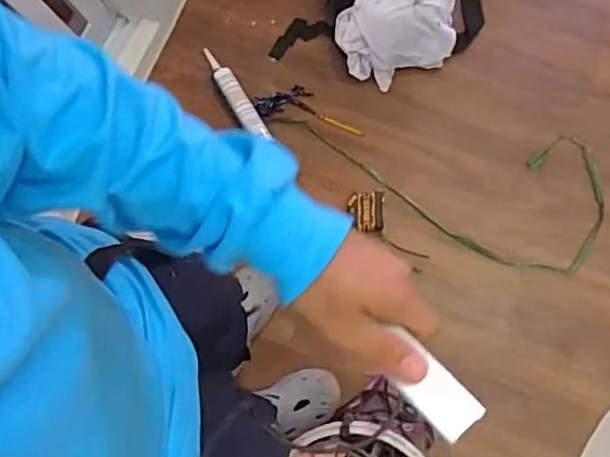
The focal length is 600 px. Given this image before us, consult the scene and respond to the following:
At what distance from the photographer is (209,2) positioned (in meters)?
1.516

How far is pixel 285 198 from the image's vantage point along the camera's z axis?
0.375 metres

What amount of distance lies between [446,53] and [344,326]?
44.33 inches

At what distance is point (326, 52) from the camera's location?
4.735 ft

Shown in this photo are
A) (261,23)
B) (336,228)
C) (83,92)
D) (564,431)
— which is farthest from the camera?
(261,23)

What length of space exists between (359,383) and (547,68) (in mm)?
862

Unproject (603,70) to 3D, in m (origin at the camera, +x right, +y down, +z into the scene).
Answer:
(0.735, -0.389, 1.382)

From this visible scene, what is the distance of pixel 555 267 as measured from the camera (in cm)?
126.7

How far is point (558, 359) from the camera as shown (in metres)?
1.237

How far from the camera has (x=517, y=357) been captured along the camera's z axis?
126.6 cm

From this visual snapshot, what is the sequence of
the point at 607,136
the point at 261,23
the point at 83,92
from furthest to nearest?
the point at 261,23 → the point at 607,136 → the point at 83,92

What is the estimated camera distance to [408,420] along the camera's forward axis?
1.209 m

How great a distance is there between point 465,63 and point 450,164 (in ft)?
0.867

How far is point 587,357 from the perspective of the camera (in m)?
1.219

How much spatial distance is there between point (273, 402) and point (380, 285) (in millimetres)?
900

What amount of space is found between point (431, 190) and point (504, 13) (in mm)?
504

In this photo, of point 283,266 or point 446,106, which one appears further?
point 446,106

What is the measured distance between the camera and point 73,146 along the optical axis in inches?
13.29

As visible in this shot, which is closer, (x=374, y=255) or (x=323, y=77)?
(x=374, y=255)

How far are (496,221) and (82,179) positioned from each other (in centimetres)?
111.9

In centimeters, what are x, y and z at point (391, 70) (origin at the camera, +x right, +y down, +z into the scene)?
(20.8, -37.6, 137.9)

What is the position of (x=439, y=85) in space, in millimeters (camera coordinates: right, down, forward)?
(327, -345, 1396)
